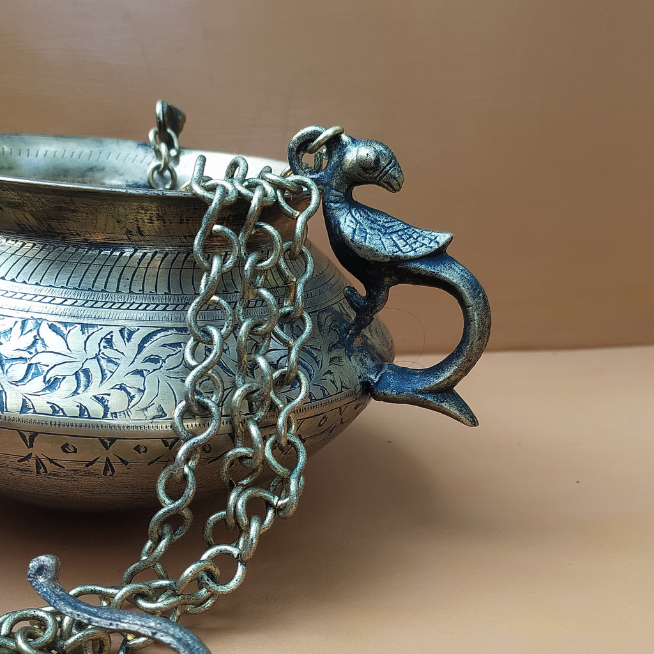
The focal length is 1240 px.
Q1. hey which is further back, the surface at x=433, y=469 or the peacock handle at x=390, y=268
A1. The surface at x=433, y=469

Q2. hey which is further back, the engraved bird wing or the surface at x=555, y=454
A2. The surface at x=555, y=454

Q3. hey which is further back, the surface at x=147, y=465 or the surface at x=563, y=428
A3. The surface at x=563, y=428

Q4. Not the pixel distance, the real one: how far is the engraved bird wing at x=387, y=236 from the surface at x=147, y=465? Write numbers in words.
A4. Three inches

